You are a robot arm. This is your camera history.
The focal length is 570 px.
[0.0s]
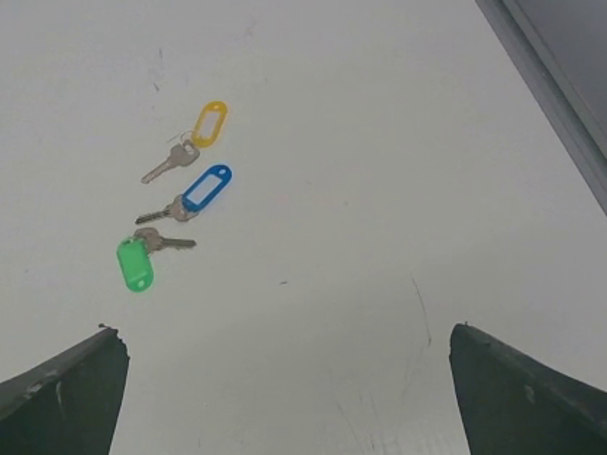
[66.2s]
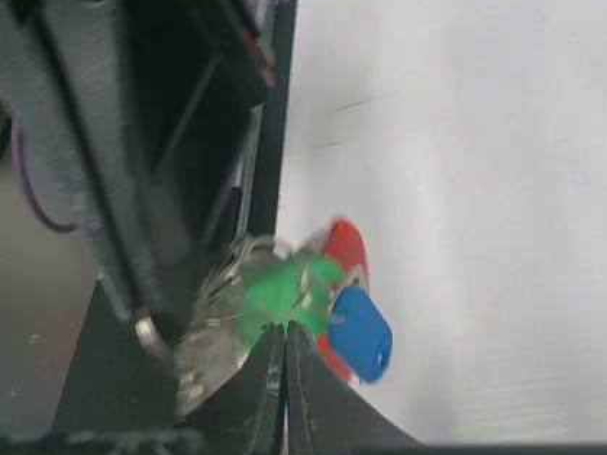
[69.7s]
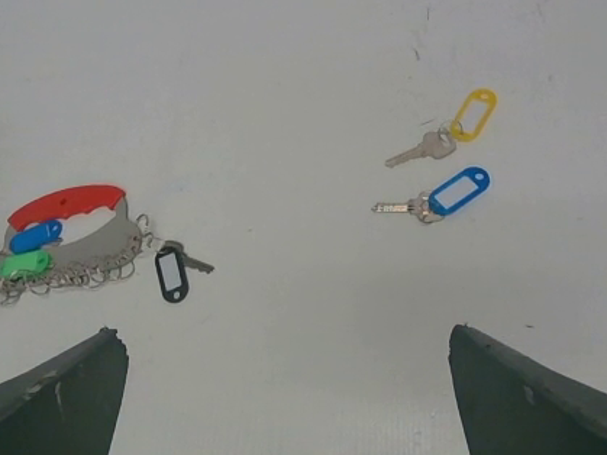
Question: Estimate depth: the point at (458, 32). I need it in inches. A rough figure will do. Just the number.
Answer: 19

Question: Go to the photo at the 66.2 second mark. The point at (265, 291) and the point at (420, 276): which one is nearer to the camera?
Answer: point at (265, 291)

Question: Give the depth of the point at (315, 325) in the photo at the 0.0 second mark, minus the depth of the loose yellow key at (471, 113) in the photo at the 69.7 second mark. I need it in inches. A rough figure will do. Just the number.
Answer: -2

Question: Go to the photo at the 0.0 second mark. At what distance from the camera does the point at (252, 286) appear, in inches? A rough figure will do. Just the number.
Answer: 16

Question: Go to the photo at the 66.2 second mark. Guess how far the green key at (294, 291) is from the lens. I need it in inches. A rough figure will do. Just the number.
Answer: 6

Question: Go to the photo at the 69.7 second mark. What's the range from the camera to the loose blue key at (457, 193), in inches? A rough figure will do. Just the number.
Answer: 16

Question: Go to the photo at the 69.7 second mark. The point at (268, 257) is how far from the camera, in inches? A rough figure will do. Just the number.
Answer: 17

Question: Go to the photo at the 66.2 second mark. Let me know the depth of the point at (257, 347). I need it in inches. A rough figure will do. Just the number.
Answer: 5

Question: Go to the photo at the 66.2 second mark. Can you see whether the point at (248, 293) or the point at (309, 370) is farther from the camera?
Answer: point at (248, 293)

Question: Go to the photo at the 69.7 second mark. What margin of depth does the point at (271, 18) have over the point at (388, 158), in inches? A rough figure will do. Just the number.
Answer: 4

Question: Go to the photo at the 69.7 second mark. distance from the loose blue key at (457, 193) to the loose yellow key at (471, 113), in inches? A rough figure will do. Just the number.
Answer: 3

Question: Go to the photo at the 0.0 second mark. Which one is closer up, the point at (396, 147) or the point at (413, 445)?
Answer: point at (413, 445)

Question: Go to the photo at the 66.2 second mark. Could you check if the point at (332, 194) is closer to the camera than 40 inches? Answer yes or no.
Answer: yes

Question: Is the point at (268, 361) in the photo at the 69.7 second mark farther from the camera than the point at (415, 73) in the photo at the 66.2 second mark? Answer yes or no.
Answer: no

